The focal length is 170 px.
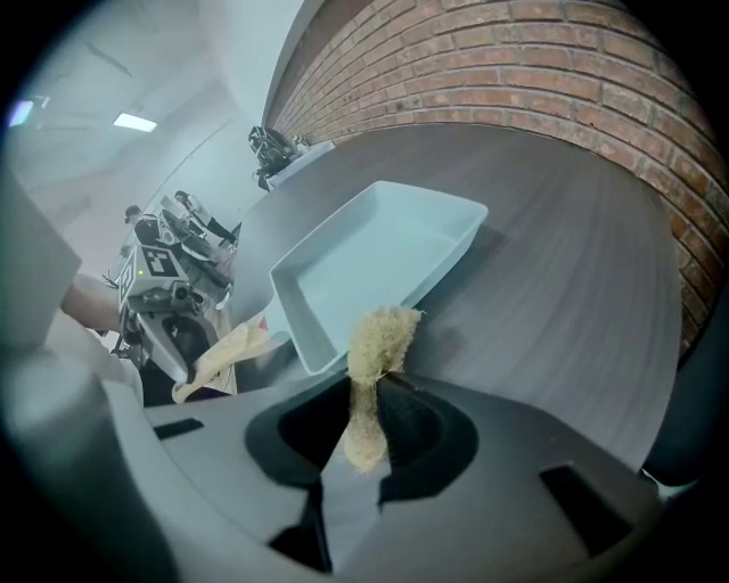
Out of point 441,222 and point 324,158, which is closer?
point 441,222

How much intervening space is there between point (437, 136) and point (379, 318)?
0.546 metres

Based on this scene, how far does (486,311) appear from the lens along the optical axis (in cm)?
12.2

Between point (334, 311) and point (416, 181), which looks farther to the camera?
point (416, 181)

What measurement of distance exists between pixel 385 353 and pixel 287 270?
0.176m

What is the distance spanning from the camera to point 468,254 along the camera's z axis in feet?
0.506

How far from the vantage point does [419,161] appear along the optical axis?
30.1 cm

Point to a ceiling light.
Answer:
(134,120)

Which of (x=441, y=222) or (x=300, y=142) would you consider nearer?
(x=441, y=222)

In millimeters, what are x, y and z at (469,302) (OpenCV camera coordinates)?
(91, 12, 132)

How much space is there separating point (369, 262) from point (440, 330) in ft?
0.350

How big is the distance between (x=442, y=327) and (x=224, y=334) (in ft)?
7.139

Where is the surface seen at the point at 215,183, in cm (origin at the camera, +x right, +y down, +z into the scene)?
(-308.4, -219.8, 265.0)

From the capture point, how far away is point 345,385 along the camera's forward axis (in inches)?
3.76

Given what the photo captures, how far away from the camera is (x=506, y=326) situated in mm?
110

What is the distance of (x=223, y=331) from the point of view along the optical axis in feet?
5.249

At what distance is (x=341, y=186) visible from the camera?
36.9 centimetres

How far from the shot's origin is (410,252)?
18.1cm
